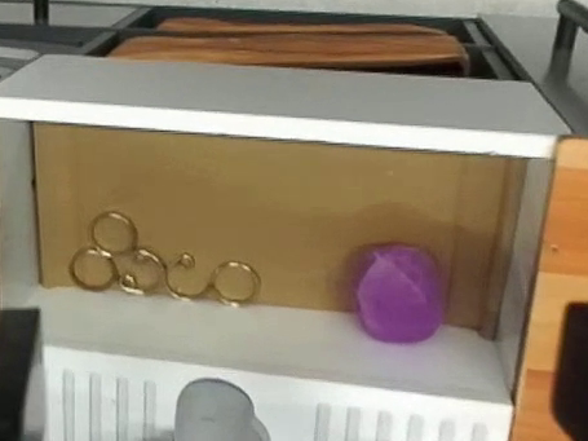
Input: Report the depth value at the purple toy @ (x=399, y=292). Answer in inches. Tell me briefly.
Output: Roughly 25 inches.
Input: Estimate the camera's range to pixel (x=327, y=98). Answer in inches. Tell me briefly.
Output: Pixel (x=327, y=98) sits about 24 inches away.
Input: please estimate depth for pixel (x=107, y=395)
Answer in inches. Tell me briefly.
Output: It's about 24 inches away.
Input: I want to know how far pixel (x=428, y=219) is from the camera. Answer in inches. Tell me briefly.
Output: About 26 inches from the camera.
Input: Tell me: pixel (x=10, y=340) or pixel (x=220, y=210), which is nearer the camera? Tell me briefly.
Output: Pixel (x=10, y=340) is closer to the camera.
